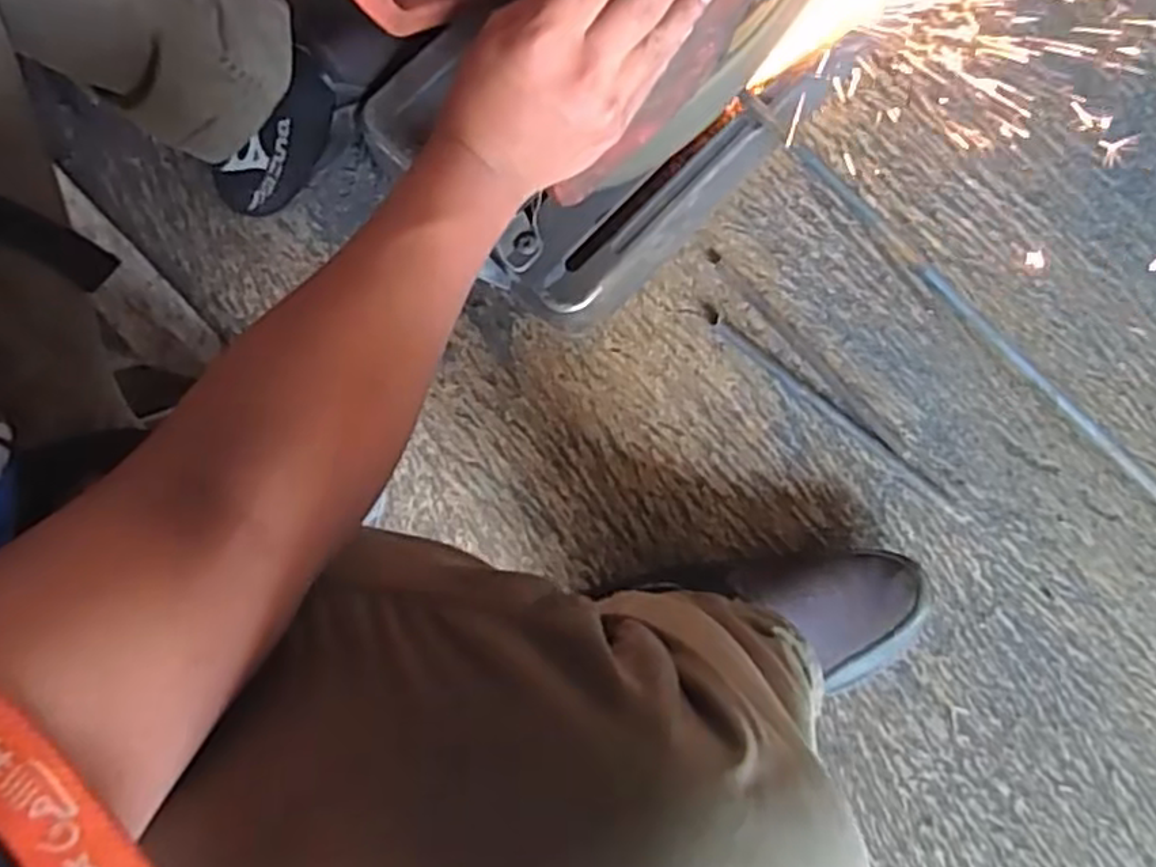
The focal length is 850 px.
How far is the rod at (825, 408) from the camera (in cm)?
70.0
